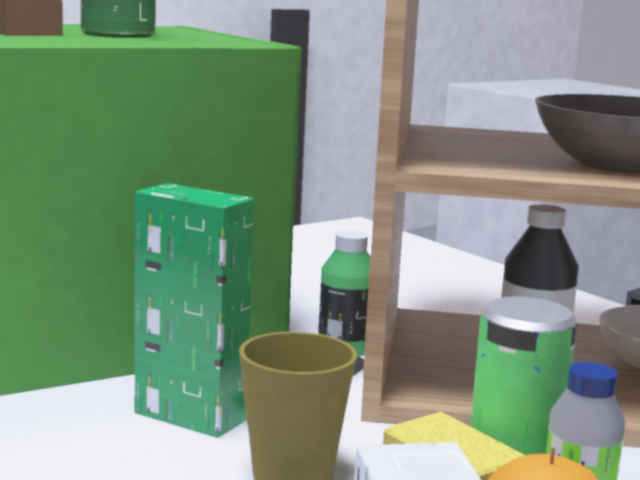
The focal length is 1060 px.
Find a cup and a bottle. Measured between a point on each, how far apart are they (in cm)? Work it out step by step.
Cup: pixel (295, 403), depth ≈ 69.2 cm
Bottle: pixel (589, 421), depth ≈ 66.9 cm
Difference in the image plane ≈ 18.5 cm
Depth difference = 69.2 - 66.9 = 2.3 cm
Straight-line distance = √(difference in the image plane² + depth difference²) = √(18.5² + 2.3²) = 18.6 cm
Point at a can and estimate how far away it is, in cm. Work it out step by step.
Position in the image: (521, 370)
Edges: (514, 449), (531, 298)
Apparent size = √((531 - 514)² + (449 - 298)²) = 152 px
Real size ≈ 10.7 cm
Distance = focal length × real size / apparent size = 1060 × 10.7 / 152 = 74.6 cm
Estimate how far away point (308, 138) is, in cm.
453.6
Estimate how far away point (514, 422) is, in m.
0.728
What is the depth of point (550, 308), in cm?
74.5
